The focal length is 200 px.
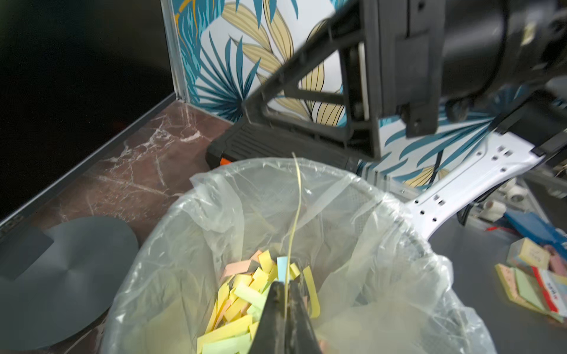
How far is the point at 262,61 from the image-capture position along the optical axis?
586mm

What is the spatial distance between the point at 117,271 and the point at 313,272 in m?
0.34

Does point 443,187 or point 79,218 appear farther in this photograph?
point 79,218

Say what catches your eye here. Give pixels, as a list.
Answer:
- yellow sticky note (294, 227)

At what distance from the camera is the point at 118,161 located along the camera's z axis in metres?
0.51

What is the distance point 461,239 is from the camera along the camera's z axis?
538mm

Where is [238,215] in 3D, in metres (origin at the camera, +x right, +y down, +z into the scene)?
(-0.047, 0.038, 0.208)

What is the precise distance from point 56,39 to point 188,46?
532 millimetres

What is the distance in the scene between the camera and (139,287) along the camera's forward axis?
4.88 inches

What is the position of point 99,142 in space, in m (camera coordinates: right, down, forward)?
(-0.266, -0.046, 0.286)

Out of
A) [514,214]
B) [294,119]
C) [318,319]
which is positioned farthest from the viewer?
[514,214]

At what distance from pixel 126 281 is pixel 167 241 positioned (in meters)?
0.03

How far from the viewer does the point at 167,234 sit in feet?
0.49

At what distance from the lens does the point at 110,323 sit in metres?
0.11

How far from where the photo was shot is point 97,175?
0.47 metres

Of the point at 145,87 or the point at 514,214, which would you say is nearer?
the point at 145,87

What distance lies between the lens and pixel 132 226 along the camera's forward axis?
40.9 centimetres

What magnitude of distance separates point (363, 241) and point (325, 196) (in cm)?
6.1
